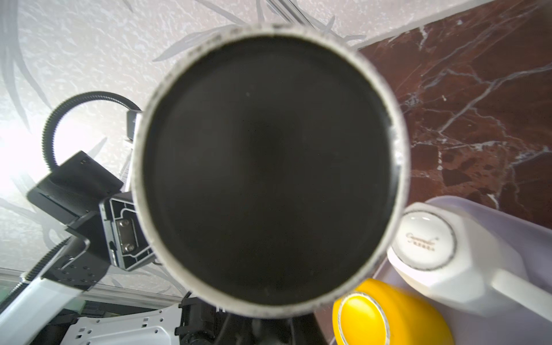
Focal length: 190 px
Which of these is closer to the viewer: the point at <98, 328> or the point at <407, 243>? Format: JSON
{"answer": "point at <407, 243>"}
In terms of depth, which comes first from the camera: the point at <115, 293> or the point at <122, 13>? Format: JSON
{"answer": "point at <122, 13>"}
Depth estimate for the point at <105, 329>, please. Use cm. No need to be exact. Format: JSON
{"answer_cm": 36}
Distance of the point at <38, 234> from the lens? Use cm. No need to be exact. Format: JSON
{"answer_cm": 55}
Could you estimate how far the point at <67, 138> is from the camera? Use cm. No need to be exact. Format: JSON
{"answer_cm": 51}
